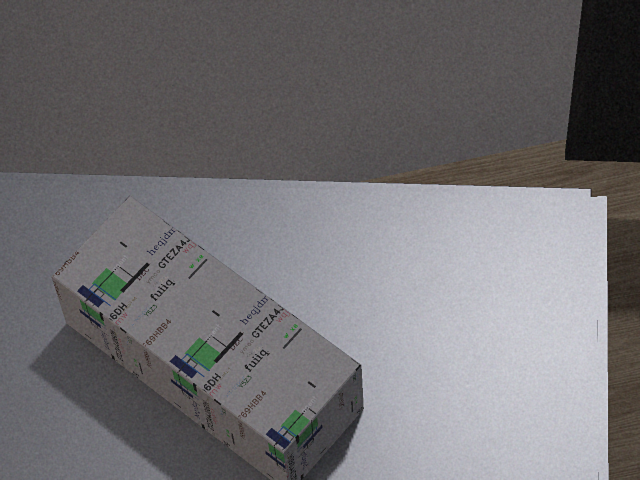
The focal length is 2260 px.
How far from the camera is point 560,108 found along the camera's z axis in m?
3.051

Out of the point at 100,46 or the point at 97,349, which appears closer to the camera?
the point at 97,349

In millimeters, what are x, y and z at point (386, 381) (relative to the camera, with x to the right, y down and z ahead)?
(45, 96, 1537)

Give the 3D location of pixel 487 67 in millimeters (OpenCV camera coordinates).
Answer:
(229, -236, 3085)

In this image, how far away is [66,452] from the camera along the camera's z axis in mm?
1522

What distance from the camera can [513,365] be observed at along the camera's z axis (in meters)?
1.539

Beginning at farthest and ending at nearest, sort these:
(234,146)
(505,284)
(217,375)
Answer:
(234,146)
(505,284)
(217,375)

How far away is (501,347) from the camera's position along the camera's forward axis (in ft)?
5.071

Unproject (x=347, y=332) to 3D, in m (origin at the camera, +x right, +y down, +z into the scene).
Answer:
(0.019, 0.064, 1.555)

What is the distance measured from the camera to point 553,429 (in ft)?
4.975

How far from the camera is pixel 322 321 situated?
1560 millimetres

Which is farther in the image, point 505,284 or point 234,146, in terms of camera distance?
point 234,146

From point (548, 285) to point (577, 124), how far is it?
0.307 metres

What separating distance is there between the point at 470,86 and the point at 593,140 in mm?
1218

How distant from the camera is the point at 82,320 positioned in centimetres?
153.1

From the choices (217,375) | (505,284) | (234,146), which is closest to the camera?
(217,375)

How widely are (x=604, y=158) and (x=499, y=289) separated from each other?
35.6 centimetres

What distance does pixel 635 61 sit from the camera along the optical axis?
1.751 m

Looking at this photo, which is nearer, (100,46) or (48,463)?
(48,463)

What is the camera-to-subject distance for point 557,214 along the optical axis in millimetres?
1592

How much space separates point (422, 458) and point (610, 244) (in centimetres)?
49.6

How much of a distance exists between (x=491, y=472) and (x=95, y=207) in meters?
0.343

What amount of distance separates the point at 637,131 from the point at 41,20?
1.472 m
